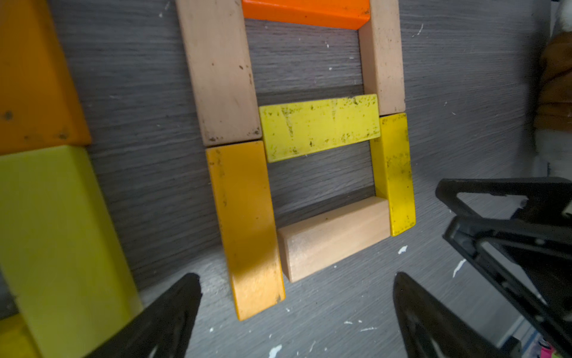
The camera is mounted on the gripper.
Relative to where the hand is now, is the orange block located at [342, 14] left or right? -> Right.
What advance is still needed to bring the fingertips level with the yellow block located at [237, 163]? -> 3.3 cm.
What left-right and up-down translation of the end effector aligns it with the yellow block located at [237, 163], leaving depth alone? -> Left 2.8 cm and up 4.5 cm.
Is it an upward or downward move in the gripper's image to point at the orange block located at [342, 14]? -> Up.
